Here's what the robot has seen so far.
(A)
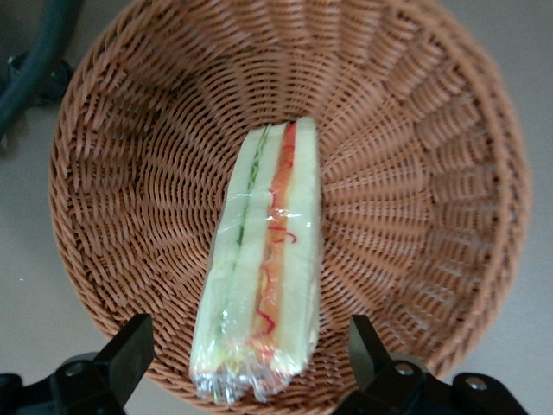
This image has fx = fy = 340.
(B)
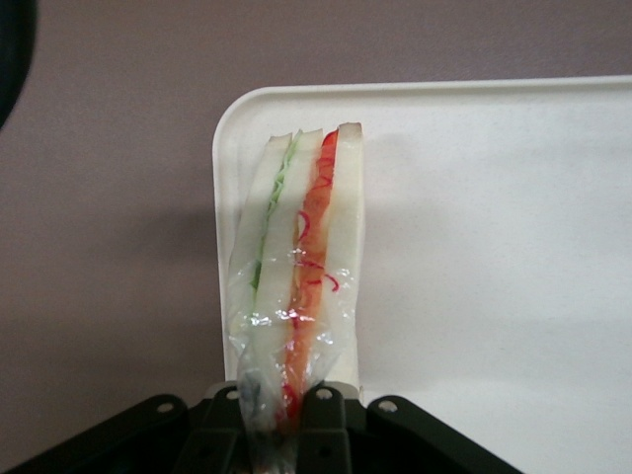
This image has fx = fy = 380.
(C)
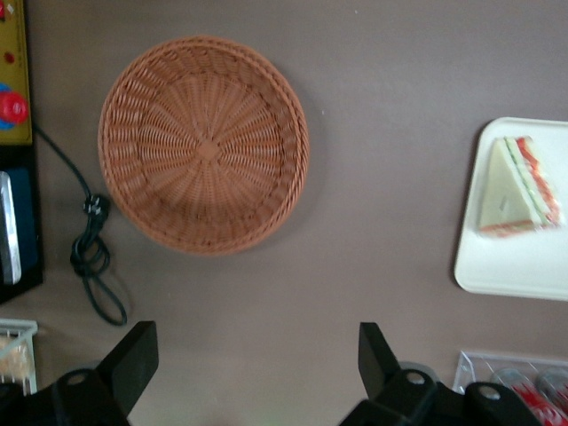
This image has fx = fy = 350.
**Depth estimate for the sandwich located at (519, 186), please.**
Looks like 45.2 centimeters.

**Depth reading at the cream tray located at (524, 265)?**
The camera is 53.4 centimeters from the cream tray located at (524, 265).

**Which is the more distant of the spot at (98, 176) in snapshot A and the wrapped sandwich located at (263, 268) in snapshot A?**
The spot at (98, 176) in snapshot A sits farther back.

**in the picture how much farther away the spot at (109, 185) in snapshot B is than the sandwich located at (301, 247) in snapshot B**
About 9.8 centimeters.

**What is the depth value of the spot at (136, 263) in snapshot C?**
56.5 centimeters.

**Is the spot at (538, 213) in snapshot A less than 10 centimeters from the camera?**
No

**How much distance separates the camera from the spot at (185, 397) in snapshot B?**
25.4 centimeters.

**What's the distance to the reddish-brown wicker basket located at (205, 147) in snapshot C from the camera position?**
Its depth is about 50.6 centimeters.

